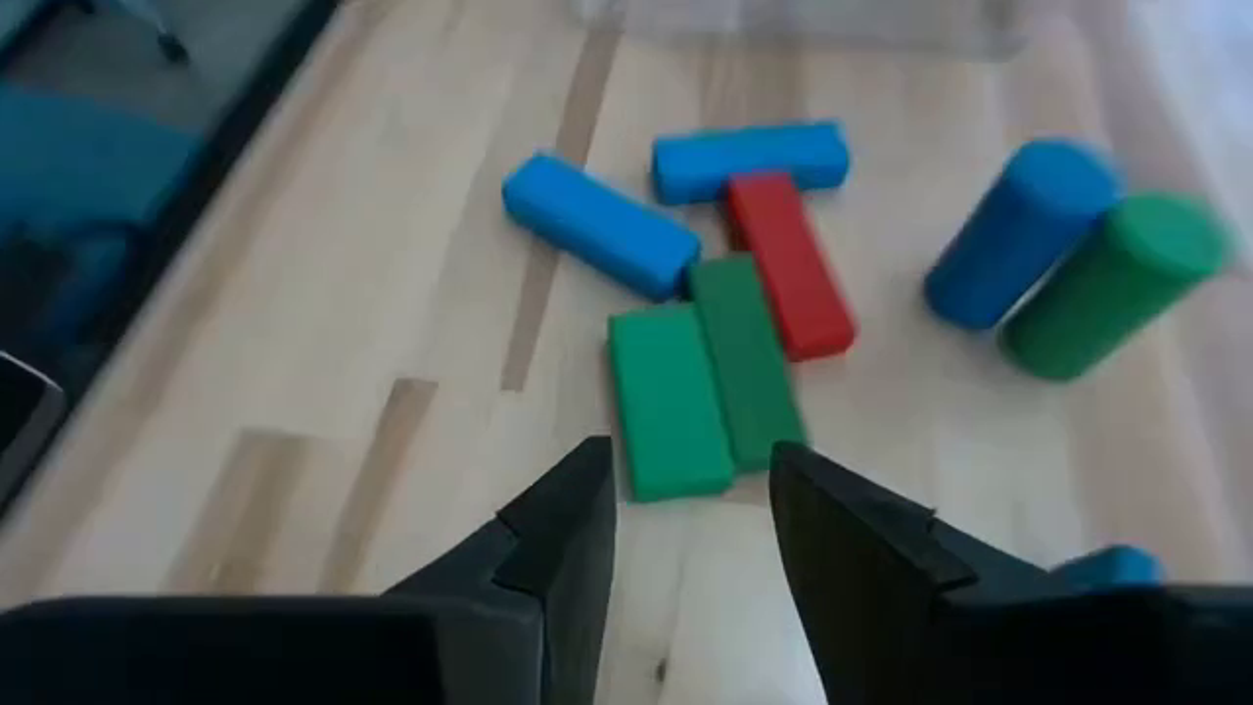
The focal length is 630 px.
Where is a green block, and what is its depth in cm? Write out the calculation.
Location: (662, 375)
Endpoints: (619, 412), (715, 395)
Size in the image = √((715 − 619)² + (412 − 395)²) = 97 px
True size ≈ 3.0 cm
Depth = focal length × true size ÷ size in the image = 630 × 3.0 ÷ 97 = 19.5 cm
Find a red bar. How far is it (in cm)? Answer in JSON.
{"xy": [815, 324], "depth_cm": 20.7}
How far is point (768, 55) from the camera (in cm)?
29.8
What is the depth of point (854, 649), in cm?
7.2
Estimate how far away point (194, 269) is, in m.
0.233
